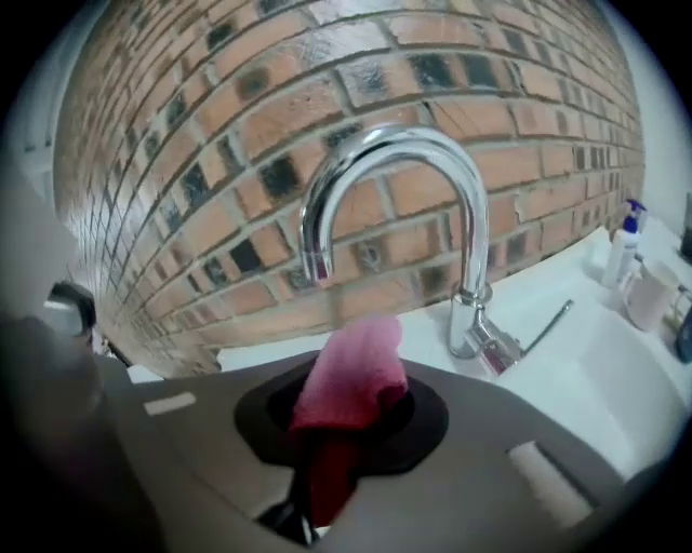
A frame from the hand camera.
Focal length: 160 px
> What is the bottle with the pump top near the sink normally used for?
It is normally used to dispense a liquid such as soap or lotion.
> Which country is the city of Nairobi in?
Kenya.
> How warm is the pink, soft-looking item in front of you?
I can't tell its temperature from a photo.
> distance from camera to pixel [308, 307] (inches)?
9.3 inches
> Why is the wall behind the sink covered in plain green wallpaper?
It isn't; it has a brick pattern.
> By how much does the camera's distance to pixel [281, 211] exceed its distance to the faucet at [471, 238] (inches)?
2.4 inches
